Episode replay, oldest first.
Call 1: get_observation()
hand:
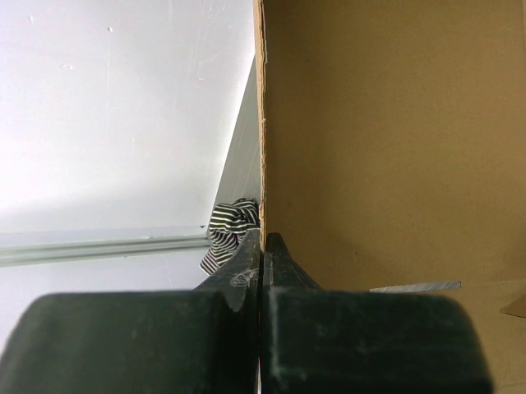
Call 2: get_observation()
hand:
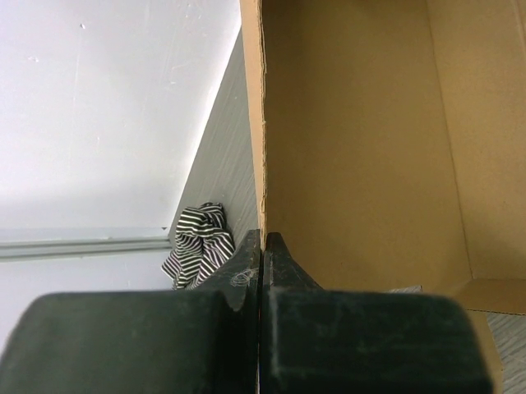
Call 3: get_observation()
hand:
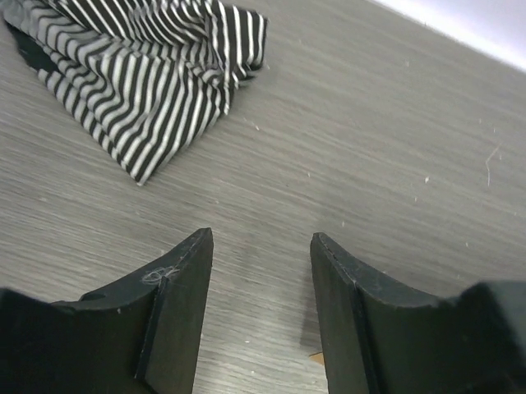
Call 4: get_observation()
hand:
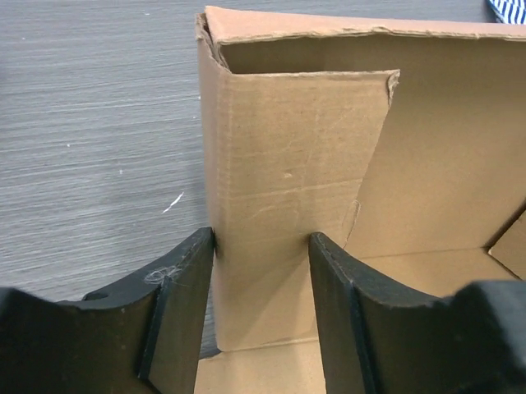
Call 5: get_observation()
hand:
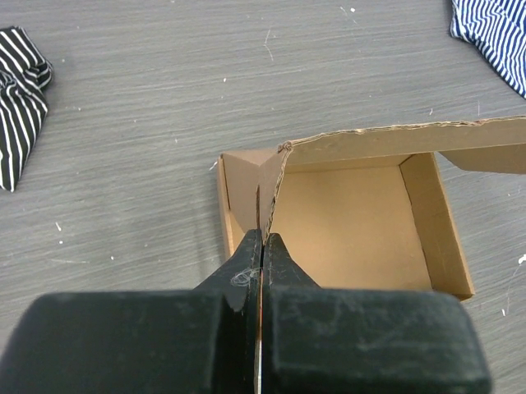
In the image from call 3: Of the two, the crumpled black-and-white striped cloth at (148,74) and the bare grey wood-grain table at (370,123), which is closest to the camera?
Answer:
the crumpled black-and-white striped cloth
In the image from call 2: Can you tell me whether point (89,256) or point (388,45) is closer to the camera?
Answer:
point (388,45)
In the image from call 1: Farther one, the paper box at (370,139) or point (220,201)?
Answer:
point (220,201)
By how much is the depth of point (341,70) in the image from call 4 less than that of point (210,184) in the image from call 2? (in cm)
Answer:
51.1 centimeters
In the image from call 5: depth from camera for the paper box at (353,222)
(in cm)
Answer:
around 42.1 centimeters
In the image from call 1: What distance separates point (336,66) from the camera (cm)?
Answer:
around 17.7 centimeters
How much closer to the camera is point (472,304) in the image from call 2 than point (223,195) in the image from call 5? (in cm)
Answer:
13.5 centimeters
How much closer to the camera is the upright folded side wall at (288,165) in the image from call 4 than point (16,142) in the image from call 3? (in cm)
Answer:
13.1 centimeters
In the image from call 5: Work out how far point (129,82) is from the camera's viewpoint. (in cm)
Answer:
around 40.6 centimeters
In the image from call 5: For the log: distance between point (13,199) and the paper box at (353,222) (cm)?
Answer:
around 39.6 centimeters
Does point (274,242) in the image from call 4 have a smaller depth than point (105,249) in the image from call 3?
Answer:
yes
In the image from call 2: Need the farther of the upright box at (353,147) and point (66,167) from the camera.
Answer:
point (66,167)
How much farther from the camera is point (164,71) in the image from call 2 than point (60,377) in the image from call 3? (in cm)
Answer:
52.9 centimeters
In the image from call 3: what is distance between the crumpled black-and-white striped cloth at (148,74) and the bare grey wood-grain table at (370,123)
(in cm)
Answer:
around 22.1 centimeters
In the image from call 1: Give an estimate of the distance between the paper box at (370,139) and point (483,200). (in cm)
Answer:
around 8.1 centimeters
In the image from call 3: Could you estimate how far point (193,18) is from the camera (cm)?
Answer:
around 24.0 centimeters
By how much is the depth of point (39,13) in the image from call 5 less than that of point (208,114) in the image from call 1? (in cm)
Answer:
23.4 centimeters
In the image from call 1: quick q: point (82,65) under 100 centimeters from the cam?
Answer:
yes
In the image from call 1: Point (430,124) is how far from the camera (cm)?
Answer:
around 18.4 centimeters
